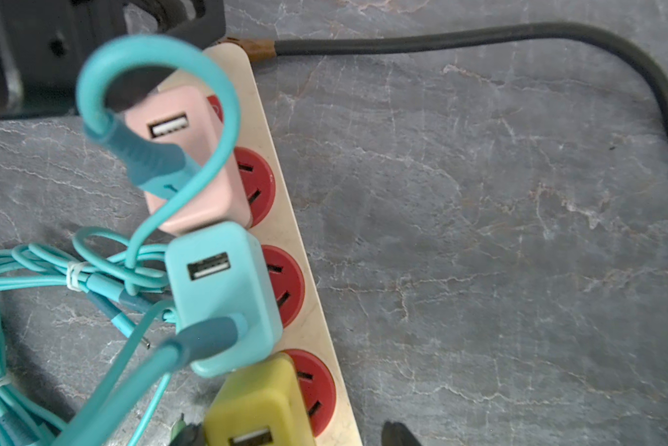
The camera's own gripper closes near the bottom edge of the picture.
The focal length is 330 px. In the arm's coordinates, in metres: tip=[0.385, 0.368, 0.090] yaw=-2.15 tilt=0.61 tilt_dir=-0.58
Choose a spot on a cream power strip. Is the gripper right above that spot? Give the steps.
Cream power strip: at (313, 324)
Where the gripper would land: (296, 440)
Offset right in the picture ~ 0.008 m
Offset up in the picture ~ 0.028 m
Picture right, in the arm's axes = (cos(yaw), sin(yaw)) = (cos(-2.15), sin(-2.15)) = (-0.547, -0.837)
Picture up, in the arm's axes = (-sin(yaw), cos(yaw)) = (0.837, -0.547)
Move = offset right * picture right + offset up * picture up = 0.008 * (-0.547, -0.837) + 0.028 * (0.837, -0.547) = (0.019, -0.022) m
Goal = tip + move = (0.385, 0.368) + (0.019, -0.022) = (0.404, 0.346) m
Length of the move = sqrt(0.019**2 + (-0.022)**2) = 0.029 m
Lined up (within 0.02 m)? 0.029 >= 0.02, so no
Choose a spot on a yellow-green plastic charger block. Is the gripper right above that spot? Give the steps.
Yellow-green plastic charger block: at (261, 418)
Where the gripper would land: (296, 440)
Offset right in the picture ~ -0.009 m
Offset up in the picture ~ 0.008 m
Picture right, in the arm's axes = (cos(yaw), sin(yaw)) = (cos(-2.15), sin(-2.15)) = (-0.547, -0.837)
Picture up, in the arm's axes = (-sin(yaw), cos(yaw)) = (0.837, -0.547)
Move = offset right * picture right + offset up * picture up = -0.009 * (-0.547, -0.837) + 0.008 * (0.837, -0.547) = (0.012, 0.003) m
Goal = tip + move = (0.385, 0.368) + (0.012, 0.003) = (0.397, 0.371) m
Length of the move = sqrt(0.012**2 + 0.003**2) = 0.012 m
Lined up (within 0.02 m)? 0.012 < 0.02, so yes
